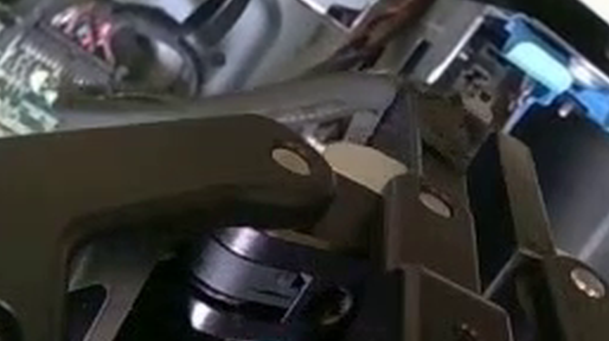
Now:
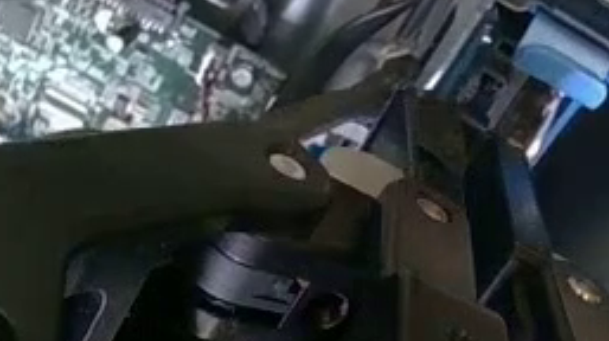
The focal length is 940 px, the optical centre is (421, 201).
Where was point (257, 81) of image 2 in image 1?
hidden
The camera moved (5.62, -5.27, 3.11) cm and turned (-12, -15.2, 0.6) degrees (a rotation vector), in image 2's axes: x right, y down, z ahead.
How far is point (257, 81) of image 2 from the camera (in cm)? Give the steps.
Same point in image 1: hidden, so can't triangulate
Depth ≈ 30.9 cm
